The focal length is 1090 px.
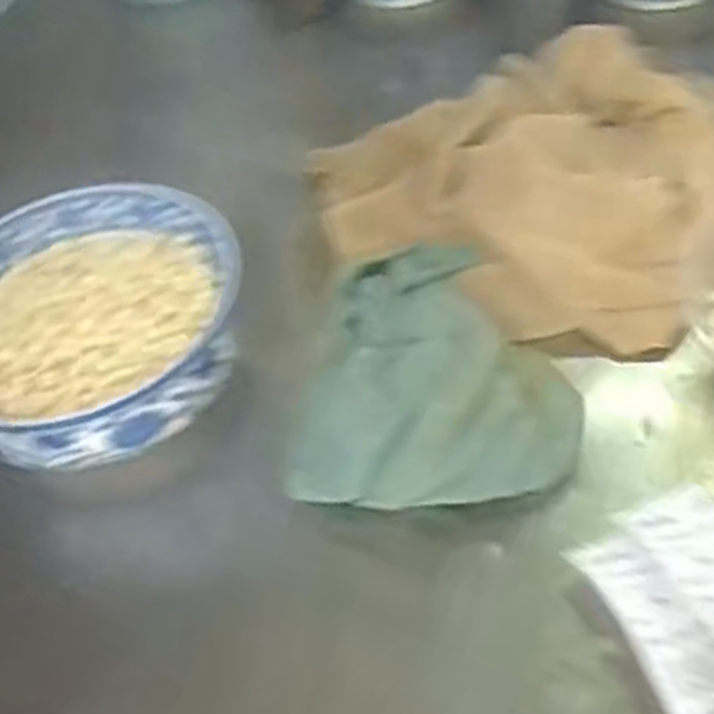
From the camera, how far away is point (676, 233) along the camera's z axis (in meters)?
0.612

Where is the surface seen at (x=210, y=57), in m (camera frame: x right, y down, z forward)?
(-0.144, -0.297, 1.091)

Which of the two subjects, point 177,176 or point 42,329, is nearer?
point 42,329

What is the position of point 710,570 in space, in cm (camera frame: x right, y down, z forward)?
(16.9, 10.2, 51.5)

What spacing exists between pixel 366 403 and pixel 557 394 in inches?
3.96

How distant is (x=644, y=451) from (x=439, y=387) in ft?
0.383

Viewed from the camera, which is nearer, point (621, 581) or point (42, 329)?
point (621, 581)

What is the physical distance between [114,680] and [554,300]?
0.299 metres

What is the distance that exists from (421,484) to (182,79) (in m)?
0.661

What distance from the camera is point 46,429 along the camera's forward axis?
55.8 centimetres

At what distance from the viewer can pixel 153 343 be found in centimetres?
61.5

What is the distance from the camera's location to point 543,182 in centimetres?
62.9

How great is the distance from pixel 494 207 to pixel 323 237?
119 millimetres

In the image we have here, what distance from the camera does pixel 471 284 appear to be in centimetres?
62.6

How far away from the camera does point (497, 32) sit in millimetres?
916

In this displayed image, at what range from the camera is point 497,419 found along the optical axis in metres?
0.538

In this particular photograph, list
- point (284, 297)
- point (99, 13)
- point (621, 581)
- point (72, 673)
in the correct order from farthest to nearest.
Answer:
point (99, 13)
point (284, 297)
point (72, 673)
point (621, 581)

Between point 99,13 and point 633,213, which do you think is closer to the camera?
point 633,213

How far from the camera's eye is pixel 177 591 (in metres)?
0.585

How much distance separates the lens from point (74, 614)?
23.21 inches

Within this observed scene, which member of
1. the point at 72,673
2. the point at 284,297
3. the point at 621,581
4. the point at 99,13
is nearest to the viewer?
the point at 621,581

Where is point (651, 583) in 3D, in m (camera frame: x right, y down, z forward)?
(0.139, 0.107, 0.511)

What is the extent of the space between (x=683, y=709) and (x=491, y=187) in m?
0.317
